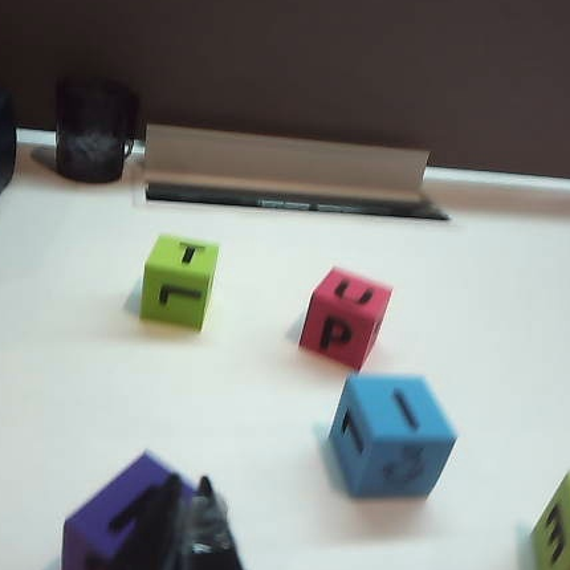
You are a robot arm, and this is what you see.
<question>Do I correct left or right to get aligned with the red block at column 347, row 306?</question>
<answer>That's right.</answer>
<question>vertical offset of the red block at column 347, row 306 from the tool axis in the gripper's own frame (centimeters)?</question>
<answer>It's 16.3 cm down in the gripper's frame.</answer>
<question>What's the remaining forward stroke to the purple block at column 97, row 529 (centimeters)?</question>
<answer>Looks like 10.0 cm.</answer>
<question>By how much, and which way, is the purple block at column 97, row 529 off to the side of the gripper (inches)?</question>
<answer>That's 2.1 in left.</answer>
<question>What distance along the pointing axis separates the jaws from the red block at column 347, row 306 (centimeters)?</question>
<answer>30.1 cm forward.</answer>
